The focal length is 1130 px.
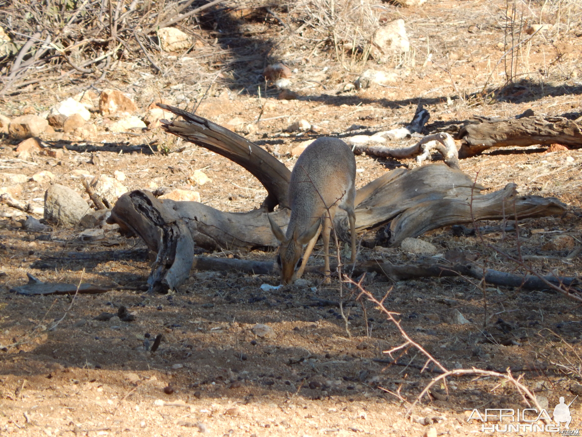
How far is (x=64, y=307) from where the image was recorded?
8.74 meters

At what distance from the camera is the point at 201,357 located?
702 centimetres

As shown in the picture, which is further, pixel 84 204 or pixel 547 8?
pixel 547 8

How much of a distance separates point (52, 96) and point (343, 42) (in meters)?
7.66

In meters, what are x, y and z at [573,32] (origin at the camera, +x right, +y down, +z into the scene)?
(6.56, -4.32, 26.19)

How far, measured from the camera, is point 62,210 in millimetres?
15461

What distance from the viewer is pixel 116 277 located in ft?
35.7

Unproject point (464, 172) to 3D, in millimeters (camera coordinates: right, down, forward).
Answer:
(2368, -630, 15422)

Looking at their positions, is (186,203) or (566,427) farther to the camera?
(186,203)

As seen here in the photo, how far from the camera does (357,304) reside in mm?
9539

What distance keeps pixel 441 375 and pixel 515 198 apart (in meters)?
3.01

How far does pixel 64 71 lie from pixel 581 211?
58.2 feet

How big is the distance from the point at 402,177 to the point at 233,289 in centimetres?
453

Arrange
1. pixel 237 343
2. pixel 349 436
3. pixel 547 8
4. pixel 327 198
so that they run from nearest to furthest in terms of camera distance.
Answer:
pixel 349 436 → pixel 237 343 → pixel 327 198 → pixel 547 8

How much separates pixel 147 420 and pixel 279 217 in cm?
823

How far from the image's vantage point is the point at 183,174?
19203 millimetres

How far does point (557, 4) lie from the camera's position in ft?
92.1

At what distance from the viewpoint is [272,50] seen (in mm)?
30687

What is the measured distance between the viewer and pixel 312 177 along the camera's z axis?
12.4 m

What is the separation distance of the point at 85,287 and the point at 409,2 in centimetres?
2468

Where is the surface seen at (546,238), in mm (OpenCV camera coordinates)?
(2880, 220, 12703)

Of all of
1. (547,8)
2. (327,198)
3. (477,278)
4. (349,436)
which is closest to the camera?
(349,436)

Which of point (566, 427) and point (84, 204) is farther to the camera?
point (84, 204)
